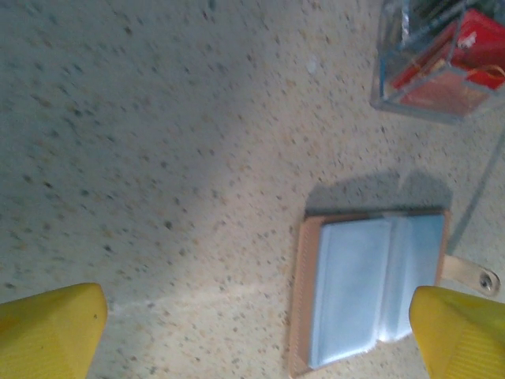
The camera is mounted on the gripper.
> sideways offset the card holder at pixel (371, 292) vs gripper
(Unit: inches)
Right by 3.1 in
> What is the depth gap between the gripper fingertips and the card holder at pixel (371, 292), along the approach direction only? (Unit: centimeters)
About 9.0 cm
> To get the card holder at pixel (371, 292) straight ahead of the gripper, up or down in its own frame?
Down
